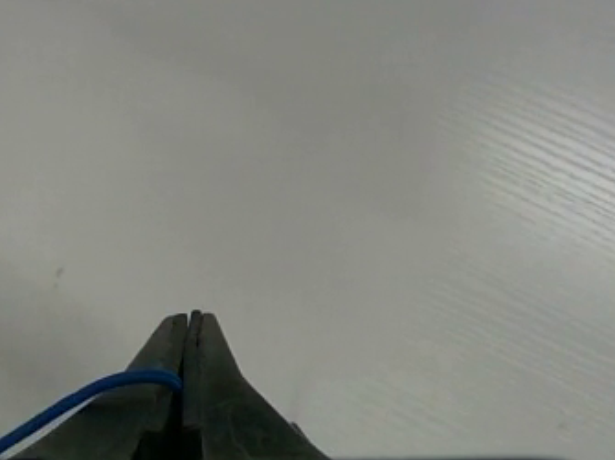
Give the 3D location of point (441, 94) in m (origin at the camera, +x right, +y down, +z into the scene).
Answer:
(0.061, -0.063, 0.346)

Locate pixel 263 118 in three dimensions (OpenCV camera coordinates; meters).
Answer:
(-0.022, -0.055, 0.358)

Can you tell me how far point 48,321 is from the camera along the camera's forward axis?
14.35 inches

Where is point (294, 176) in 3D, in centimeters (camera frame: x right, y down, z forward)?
(-0.7, -2.6, 35.3)

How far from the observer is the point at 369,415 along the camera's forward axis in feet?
1.11

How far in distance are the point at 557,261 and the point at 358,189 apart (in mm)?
92

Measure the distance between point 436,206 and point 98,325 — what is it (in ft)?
0.58

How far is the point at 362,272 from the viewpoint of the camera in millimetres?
344

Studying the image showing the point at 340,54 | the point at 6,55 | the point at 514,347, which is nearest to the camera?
the point at 514,347

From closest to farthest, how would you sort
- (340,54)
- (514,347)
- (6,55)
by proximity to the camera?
(514,347), (340,54), (6,55)

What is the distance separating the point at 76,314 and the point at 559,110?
0.25 m

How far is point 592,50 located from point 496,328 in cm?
13.1

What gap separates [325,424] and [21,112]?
0.747 feet

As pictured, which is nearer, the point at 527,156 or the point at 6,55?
the point at 527,156

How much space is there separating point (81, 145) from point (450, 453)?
0.23 m

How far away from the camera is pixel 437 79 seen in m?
0.35

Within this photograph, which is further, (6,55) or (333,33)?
(6,55)

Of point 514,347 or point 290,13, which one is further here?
point 290,13

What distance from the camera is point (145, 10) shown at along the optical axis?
37.3cm

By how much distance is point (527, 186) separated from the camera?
33.7 centimetres

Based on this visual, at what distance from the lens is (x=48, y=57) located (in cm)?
37.8

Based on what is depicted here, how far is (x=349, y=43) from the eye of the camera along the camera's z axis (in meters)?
0.35

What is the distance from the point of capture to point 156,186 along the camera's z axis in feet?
1.19
